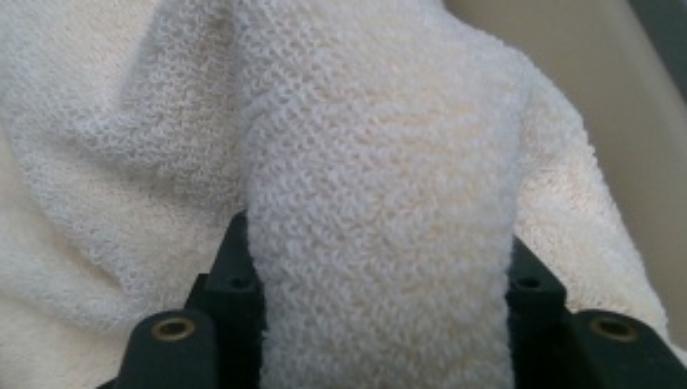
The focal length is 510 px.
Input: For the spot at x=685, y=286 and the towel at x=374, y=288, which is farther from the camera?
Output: the spot at x=685, y=286
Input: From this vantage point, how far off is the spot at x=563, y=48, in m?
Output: around 0.150 m
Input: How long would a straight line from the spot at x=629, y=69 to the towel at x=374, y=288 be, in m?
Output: around 0.100 m
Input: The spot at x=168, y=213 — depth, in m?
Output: around 0.102 m
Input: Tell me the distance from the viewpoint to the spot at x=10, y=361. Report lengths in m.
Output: around 0.113 m
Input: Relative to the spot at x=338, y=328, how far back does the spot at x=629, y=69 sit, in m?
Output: around 0.062 m
